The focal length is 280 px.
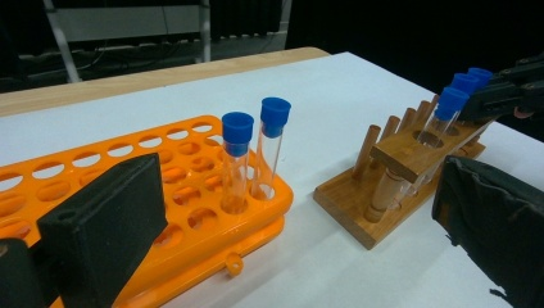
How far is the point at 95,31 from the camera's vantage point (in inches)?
55.94

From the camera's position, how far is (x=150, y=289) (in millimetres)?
156

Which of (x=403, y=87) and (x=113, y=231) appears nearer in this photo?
(x=113, y=231)

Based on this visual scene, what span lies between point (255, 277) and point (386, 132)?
17.0 centimetres

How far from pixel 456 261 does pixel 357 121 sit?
20.9 cm

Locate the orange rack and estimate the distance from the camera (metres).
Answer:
(194,212), 0.175 metres

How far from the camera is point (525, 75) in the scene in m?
0.229

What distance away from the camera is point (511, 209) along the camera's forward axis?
6.0 centimetres

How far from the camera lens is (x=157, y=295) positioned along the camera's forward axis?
0.520 feet

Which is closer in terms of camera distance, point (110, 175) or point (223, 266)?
point (110, 175)

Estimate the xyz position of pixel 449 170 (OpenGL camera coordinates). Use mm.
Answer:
(49, -4, -77)

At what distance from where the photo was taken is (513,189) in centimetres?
6.3

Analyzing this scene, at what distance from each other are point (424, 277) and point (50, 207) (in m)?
0.260

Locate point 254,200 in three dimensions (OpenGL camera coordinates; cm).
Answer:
(-1.2, -3.1, -18.6)

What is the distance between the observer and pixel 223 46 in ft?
7.390

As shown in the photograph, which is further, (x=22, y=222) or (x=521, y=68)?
(x=521, y=68)

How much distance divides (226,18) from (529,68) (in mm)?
2342

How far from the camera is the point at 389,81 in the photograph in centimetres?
51.1
